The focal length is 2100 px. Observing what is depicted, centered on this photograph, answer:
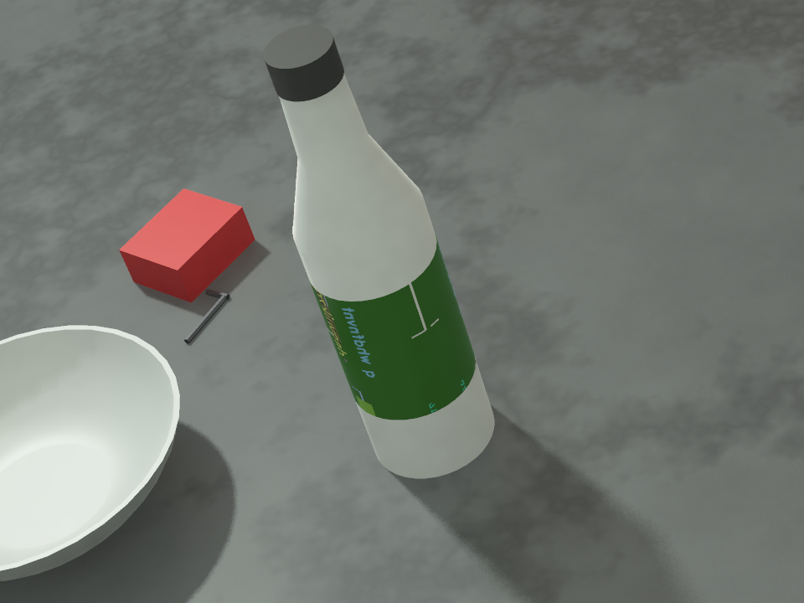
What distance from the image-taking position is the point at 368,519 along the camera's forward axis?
979 mm

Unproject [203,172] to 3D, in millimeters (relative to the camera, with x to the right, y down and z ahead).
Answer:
(-116, -75, 1220)

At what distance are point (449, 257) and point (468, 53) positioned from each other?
0.604ft

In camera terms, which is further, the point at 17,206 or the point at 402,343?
the point at 17,206

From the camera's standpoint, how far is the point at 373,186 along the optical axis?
89.2cm

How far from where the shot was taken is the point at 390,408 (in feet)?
3.149

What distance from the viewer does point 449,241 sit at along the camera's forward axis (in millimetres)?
1115

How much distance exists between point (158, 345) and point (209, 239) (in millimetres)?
65

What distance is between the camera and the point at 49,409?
1080 mm

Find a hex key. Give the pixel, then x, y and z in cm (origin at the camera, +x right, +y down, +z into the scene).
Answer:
[209,313], at (-10.2, 0.6, 111.7)

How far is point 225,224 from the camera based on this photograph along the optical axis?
113.8 centimetres

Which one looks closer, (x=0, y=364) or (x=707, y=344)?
(x=707, y=344)

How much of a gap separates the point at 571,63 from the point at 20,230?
0.335 meters

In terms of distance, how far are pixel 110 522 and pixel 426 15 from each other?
17.54 inches

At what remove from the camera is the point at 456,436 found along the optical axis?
97.6cm

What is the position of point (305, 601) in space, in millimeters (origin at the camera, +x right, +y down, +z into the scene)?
(-44, 136, 951)

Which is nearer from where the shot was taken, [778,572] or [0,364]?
[778,572]

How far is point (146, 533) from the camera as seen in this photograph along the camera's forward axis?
1.010 m
